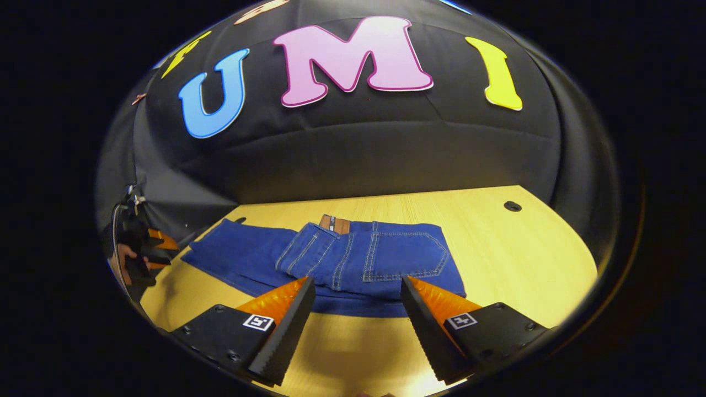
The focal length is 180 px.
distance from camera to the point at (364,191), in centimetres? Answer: about 52.1 cm
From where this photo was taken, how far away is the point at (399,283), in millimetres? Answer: about 194 mm
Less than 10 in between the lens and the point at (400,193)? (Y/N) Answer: N
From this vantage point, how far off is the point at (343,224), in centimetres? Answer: about 34.3 cm
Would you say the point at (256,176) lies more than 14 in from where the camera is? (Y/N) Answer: Y
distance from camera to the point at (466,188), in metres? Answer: about 0.476 m
